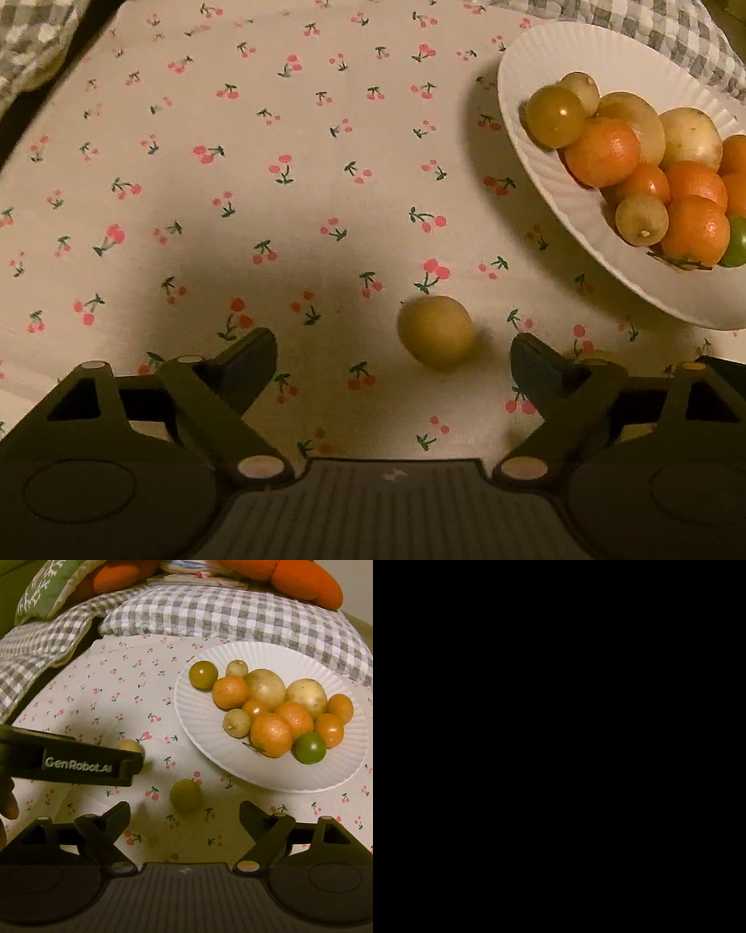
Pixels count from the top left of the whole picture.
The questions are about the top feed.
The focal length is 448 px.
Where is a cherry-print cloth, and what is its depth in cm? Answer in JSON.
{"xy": [287, 113], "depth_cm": 23.5}
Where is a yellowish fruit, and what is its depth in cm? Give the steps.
Position in the image: (436, 332)
Opposite edges: (413, 299), (462, 364)
Apparent size = √((462 − 413)² + (364 − 299)²) = 81 px
Physical size ≈ 3.3 cm
Depth = focal length × physical size ÷ apparent size = 448 × 3.3 ÷ 81 = 18.3 cm
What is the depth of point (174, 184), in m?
0.203
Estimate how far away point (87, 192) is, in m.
0.192
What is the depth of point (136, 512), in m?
0.044
